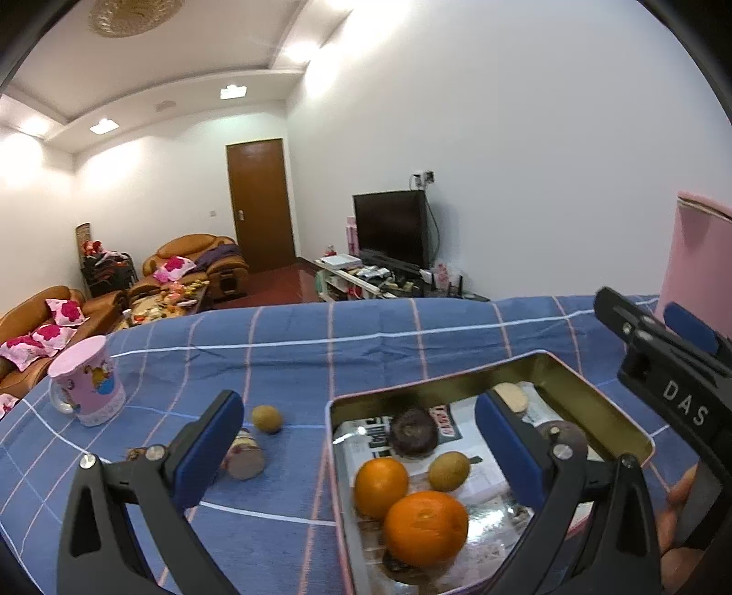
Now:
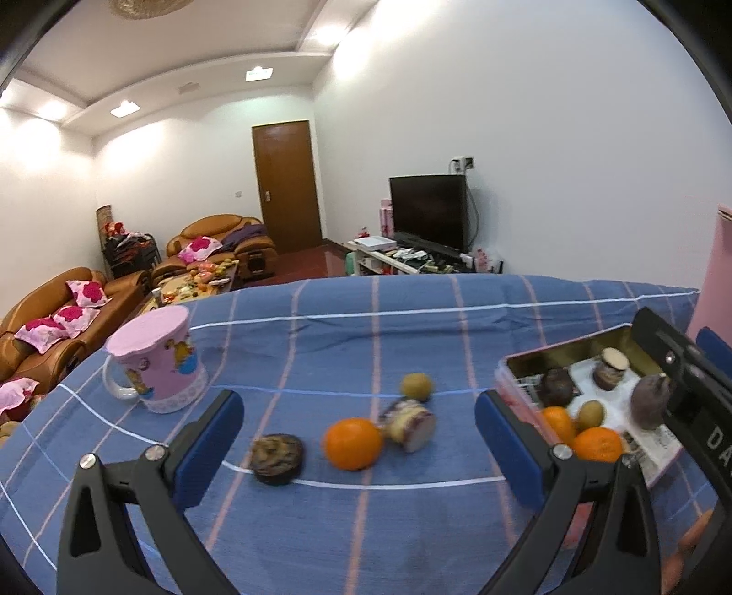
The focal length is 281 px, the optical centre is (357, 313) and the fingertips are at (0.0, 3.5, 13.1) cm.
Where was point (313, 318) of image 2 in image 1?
[202, 349]
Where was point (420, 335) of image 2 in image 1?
[287, 367]
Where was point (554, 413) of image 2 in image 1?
[383, 464]
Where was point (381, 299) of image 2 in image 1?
[257, 331]
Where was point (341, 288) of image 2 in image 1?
[229, 320]
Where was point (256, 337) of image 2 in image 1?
[163, 364]
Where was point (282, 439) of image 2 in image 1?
[143, 451]
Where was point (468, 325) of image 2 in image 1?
[334, 357]
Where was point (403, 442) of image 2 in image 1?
[225, 468]
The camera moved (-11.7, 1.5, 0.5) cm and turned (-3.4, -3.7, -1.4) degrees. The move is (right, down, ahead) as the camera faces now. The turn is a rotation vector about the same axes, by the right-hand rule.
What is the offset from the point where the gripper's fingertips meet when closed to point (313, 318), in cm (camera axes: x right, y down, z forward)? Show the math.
In image 1: (202, 349)
Lens distortion: too large to triangulate
Depth by eye ≈ 30.3 cm
Right of the camera = (x - centre x) * depth / focal length = (313 - 357) * 30.3 / 281 = -4.7 cm
Down from the camera = (y - centre y) * depth / focal length = (318 - 313) * 30.3 / 281 = 0.5 cm
Offset = (right, down, depth) - fingertips = (-4.7, 0.5, 30.3) - (0.0, 3.5, 13.1) = (-4.7, -3.0, 17.2) cm
Between the fingers? no
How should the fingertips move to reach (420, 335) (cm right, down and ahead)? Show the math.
In image 1: (287, 367)
Lens distortion: small
Without the rotation = (287, 367) rotated by (3.4, 3.7, 1.4) degrees = (305, 348)
Shift in x = 305 - 420 = -115 px
Pixels from centre = 305 - 357 = -52 px
Depth = (focal length * move right - pixels from centre * move ahead) / shift = (281 * (-11.7) - (-52) * 0.5) / (-115) = (-3287.7 - (-26)) / (-115) = -3261.7 / (-115) = 28.4 cm
Right of the camera = (x - centre x) * depth / focal length = (420 - 357) * 28.4 / 281 = 6.4 cm
Down from the camera = (y - centre y) * depth / focal length = (335 - 313) * 28.4 / 281 = 2.2 cm
Offset = (right, down, depth) - fingertips = (6.4, 2.2, 28.4) - (0.0, 3.5, 13.1) = (6.4, -1.3, 15.3) cm
Between the fingers? no
